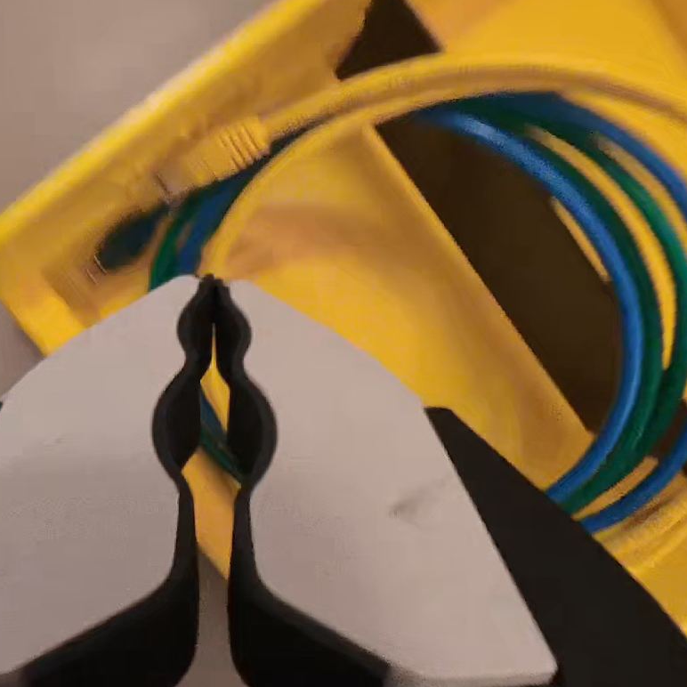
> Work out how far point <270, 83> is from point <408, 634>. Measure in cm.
Approximately 19.2 cm.
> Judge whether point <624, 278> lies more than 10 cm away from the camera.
Yes.
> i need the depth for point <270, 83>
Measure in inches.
Approximately 8.8 in.
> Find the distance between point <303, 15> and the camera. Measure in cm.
Approximately 19.0 cm.
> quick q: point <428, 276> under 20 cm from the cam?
No.
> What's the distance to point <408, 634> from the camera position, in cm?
Approximately 7.0 cm.
